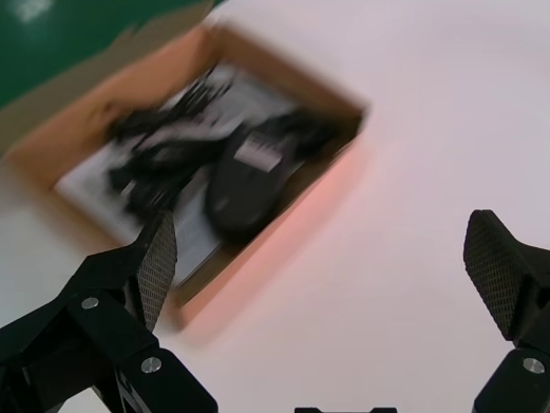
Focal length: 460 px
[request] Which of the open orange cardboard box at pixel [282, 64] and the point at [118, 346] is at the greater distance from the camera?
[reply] My answer is the open orange cardboard box at pixel [282, 64].
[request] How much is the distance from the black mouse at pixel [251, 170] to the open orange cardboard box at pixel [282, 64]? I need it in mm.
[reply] Just about 129 mm.
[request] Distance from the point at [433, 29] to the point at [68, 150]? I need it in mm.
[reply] ~422 mm
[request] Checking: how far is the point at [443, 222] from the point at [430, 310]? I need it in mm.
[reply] About 83 mm, straight-line.
